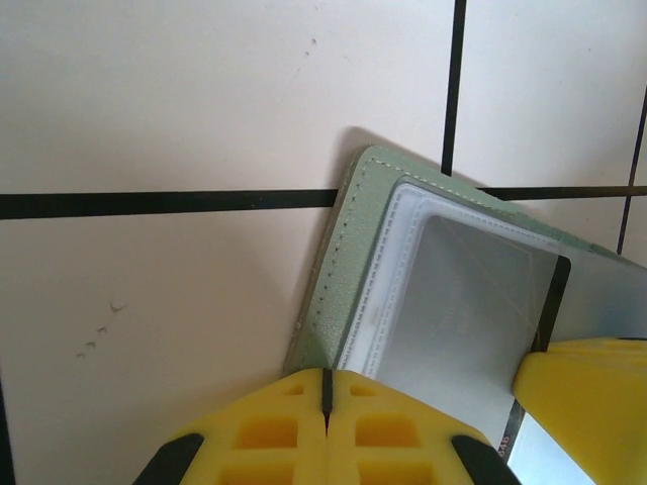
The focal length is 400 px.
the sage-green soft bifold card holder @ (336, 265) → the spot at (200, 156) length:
37 millimetres
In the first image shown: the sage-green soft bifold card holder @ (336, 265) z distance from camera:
91 millimetres
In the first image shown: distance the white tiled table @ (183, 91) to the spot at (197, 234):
26 millimetres
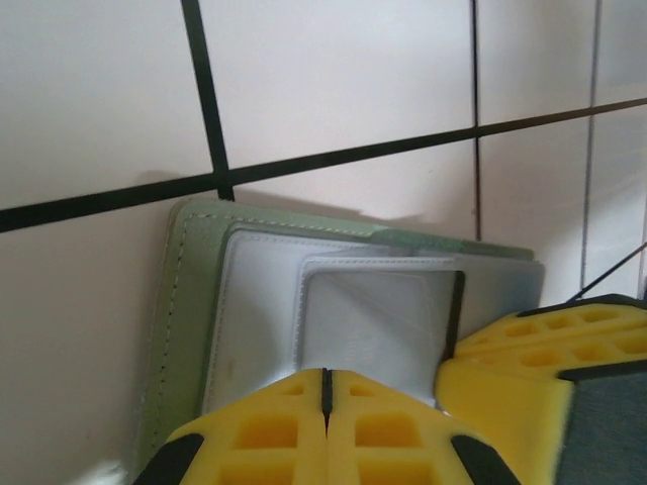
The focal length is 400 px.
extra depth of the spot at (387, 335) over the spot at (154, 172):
38 millimetres
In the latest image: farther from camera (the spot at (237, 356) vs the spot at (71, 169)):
The spot at (237, 356)
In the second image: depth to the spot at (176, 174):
86 millimetres
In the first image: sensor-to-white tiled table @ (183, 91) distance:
71 millimetres
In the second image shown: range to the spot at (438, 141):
134 millimetres
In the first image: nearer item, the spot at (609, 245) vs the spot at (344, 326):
The spot at (344, 326)
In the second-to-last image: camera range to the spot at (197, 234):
77 millimetres
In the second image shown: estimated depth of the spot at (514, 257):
164 millimetres
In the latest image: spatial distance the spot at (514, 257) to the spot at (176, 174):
137 millimetres
